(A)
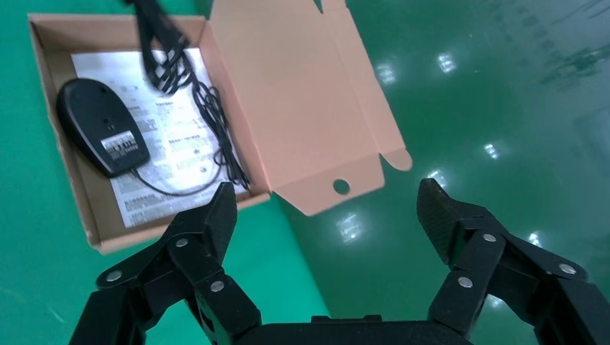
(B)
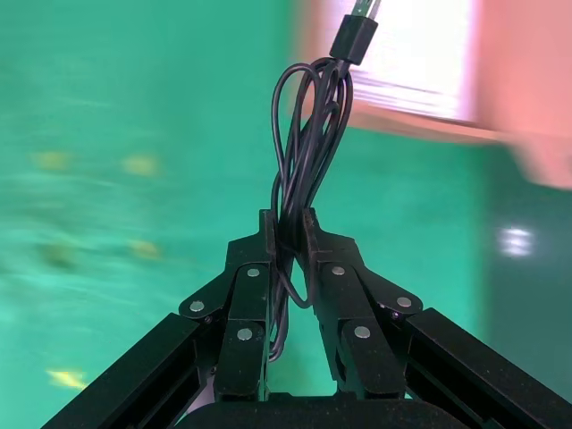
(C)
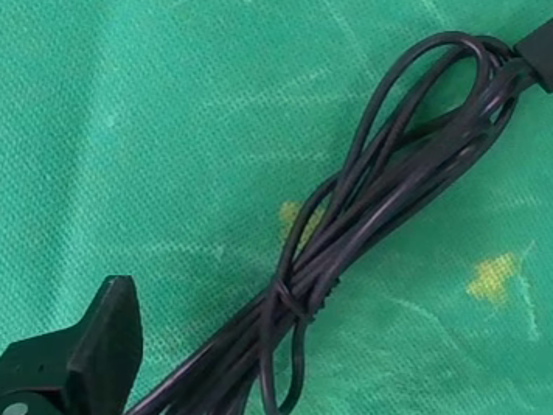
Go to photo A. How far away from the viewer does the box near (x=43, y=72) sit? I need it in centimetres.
31.5 centimetres
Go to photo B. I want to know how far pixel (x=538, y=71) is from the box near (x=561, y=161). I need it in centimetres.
8.6 centimetres
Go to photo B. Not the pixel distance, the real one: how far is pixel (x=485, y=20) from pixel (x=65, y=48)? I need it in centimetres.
34.3 centimetres
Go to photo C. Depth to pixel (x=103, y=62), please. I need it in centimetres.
16.5 centimetres
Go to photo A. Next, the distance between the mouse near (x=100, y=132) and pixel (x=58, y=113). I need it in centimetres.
4.4 centimetres
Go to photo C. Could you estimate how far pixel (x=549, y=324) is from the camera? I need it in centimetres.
19.0 centimetres
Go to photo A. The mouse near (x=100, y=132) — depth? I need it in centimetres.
32.1 centimetres
